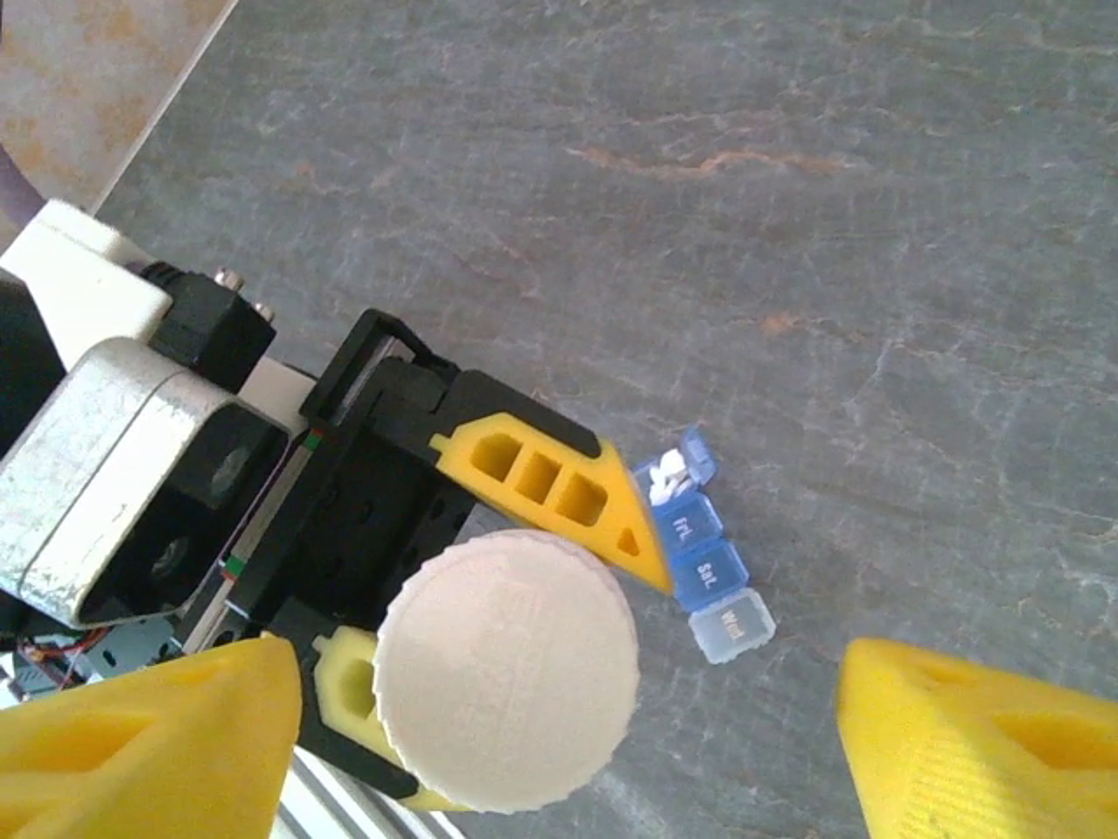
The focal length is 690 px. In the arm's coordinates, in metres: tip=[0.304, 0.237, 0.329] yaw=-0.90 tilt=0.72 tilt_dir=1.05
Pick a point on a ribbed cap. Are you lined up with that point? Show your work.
Ribbed cap: pixel (507, 673)
Spot straight below the gripper: (588, 660)
Gap right in the image ≈ -0.011 m
Gap up in the image ≈ -0.001 m
Image right, in the arm's axes = (cos(yaw), sin(yaw)) = (cos(-0.90), sin(-0.90)) = (0.622, -0.783)
Image up, in the arm's axes = (-sin(yaw), cos(yaw)) = (0.783, 0.622)
Move = gap right * image right + gap up * image up = -0.011 * (0.622, -0.783) + (-0.001) * (0.783, 0.622) = (-0.008, 0.008) m
New position = tip + move = (0.304, 0.237) + (-0.008, 0.008) = (0.296, 0.245) m
Distance to move = sqrt((-0.008)^2 + 0.008^2) = 0.011 m
Lined up (within 0.02 m)? 0.011 < 0.02, so yes
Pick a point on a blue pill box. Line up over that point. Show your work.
Blue pill box: pixel (706, 551)
Spot straight below the gripper: (588, 660)
Gap right in the image ≈ -0.014 m (as if seen from straight overhead; perspective puts the point's pixel right of the landing spot)
Gap up in the image ≈ 0.018 m
Image right, in the arm's axes = (cos(yaw), sin(yaw)) = (cos(-0.90), sin(-0.90)) = (0.622, -0.783)
Image up, in the arm's axes = (-sin(yaw), cos(yaw)) = (0.783, 0.622)
Move = gap right * image right + gap up * image up = -0.014 * (0.622, -0.783) + 0.018 * (0.783, 0.622) = (0.005, 0.022) m
New position = tip + move = (0.304, 0.237) + (0.005, 0.022) = (0.309, 0.259) m
Distance to move = sqrt(0.005^2 + 0.022^2) = 0.023 m
Lined up to begin with (within 0.02 m)? 0.023 >= 0.02, so no
